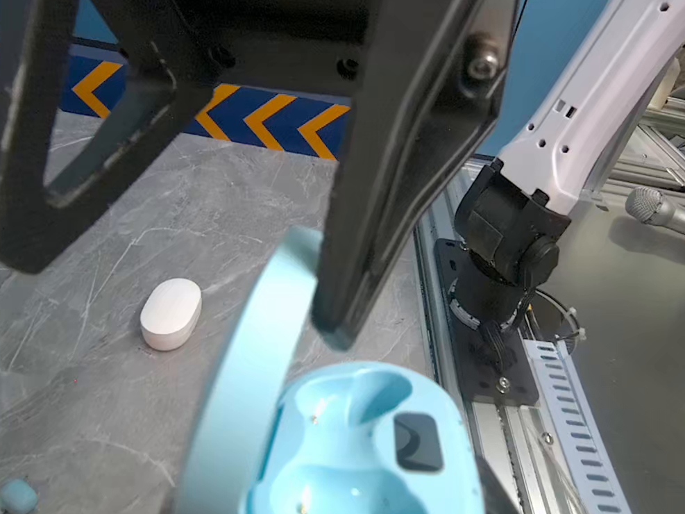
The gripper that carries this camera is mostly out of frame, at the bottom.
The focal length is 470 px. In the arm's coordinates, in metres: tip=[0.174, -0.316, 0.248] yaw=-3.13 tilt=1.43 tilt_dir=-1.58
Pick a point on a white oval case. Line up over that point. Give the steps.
White oval case: pixel (171, 313)
Where the gripper would land: (357, 487)
Gap right in the image ≈ -0.117 m
Gap up in the image ≈ 0.223 m
Image right, in the arm's axes = (cos(yaw), sin(yaw)) = (cos(-3.13), sin(-3.13)) = (-1.000, -0.012)
Image up, in the arm's axes = (-sin(yaw), cos(yaw)) = (0.012, -1.000)
Move = gap right × image right + gap up × image up = -0.117 × (-1.000, -0.012) + 0.223 × (0.012, -1.000) = (0.120, -0.222) m
Target = tip + move = (0.174, -0.316) + (0.120, -0.222) = (0.294, -0.538) m
Distance to move = √(0.120² + (-0.222)²) = 0.252 m
Lined up to begin with (within 0.02 m)? 0.252 ≥ 0.02, so no
